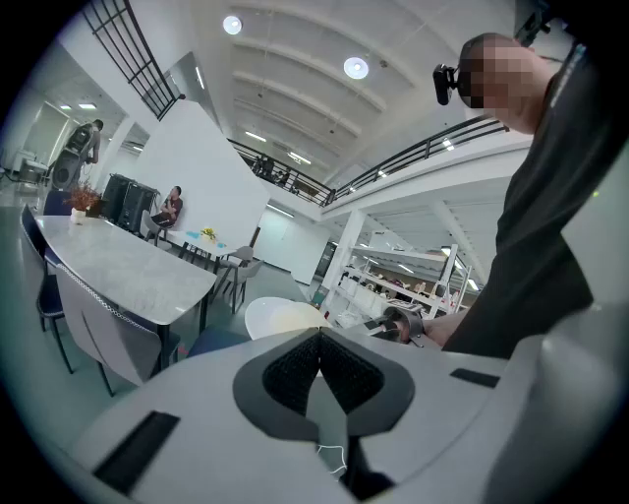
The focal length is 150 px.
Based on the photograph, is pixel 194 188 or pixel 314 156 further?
pixel 314 156

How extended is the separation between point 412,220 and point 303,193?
3.87 metres

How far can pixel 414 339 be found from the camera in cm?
18.8

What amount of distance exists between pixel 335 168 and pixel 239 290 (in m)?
6.17

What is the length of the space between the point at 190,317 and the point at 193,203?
8.738 feet

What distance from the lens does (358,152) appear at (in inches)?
176.40

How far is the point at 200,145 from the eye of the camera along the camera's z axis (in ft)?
8.32

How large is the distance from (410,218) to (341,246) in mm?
1585

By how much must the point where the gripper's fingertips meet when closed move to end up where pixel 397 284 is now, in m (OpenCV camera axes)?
(0.932, 0.323, 1.490)

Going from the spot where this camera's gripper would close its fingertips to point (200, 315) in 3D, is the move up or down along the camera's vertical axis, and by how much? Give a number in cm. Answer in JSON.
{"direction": "down", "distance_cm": 38.4}

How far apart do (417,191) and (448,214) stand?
72.3 cm

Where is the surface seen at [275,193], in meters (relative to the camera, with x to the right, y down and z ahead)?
(-1.358, -1.940, 4.558)

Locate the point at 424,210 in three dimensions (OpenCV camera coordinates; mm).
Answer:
(1895, -759, 2258)

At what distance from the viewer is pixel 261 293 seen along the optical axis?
2890mm

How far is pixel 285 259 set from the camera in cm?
574.0

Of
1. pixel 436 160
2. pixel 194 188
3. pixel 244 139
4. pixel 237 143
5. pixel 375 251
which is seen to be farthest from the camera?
pixel 244 139

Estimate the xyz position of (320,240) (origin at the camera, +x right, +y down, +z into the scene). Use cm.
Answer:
(14.7, -50.5, 611.6)

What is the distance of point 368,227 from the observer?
12.489 feet

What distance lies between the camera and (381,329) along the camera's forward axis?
216 mm

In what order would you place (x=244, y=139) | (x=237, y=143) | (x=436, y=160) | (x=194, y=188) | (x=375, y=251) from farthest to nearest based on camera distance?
(x=244, y=139)
(x=237, y=143)
(x=194, y=188)
(x=375, y=251)
(x=436, y=160)

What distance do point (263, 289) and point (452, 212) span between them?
3.86 m

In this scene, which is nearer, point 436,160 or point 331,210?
point 436,160

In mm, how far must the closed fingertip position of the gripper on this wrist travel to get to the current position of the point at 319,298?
2600

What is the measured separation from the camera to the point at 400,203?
202.1 cm

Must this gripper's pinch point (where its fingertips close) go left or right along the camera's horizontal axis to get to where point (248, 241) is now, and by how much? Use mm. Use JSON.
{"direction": "left", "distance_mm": 1567}

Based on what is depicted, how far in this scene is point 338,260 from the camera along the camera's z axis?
288.9cm

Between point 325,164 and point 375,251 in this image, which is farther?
point 325,164
